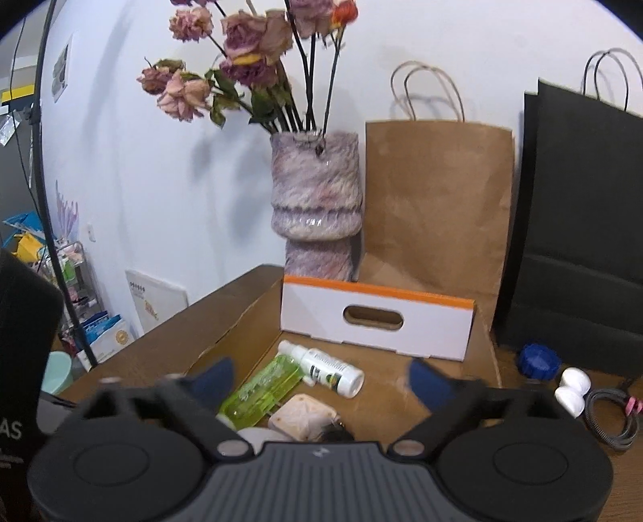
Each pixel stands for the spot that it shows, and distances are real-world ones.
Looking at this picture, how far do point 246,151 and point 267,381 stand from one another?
475 millimetres

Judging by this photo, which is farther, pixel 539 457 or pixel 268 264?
pixel 268 264

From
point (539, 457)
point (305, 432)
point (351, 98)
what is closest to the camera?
point (539, 457)

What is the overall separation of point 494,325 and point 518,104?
1.062ft

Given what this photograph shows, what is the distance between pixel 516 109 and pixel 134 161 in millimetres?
980

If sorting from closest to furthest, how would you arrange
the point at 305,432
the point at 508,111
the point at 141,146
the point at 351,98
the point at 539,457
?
the point at 539,457 < the point at 305,432 < the point at 508,111 < the point at 351,98 < the point at 141,146

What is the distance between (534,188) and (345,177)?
242 millimetres

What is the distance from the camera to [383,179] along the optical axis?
396mm

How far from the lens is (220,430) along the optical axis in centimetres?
6.2

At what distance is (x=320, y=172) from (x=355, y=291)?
6.32 inches

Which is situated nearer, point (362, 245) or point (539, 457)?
point (539, 457)

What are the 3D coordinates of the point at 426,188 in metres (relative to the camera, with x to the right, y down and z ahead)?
(0.136, -0.133, 0.360)

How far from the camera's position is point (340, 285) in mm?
338

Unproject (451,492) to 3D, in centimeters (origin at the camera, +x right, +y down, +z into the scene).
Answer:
(2.3, 3.7, 4.1)

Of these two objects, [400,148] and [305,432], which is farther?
[400,148]

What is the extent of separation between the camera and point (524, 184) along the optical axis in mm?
286

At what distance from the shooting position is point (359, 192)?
0.41 m

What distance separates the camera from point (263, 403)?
0.24m

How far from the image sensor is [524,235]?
28.2 cm

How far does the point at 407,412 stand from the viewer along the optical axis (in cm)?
25.4

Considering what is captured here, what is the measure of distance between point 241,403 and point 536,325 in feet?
1.12

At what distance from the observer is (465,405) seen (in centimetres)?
7.3

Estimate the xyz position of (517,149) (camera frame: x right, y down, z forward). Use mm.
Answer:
(275, -198, 320)
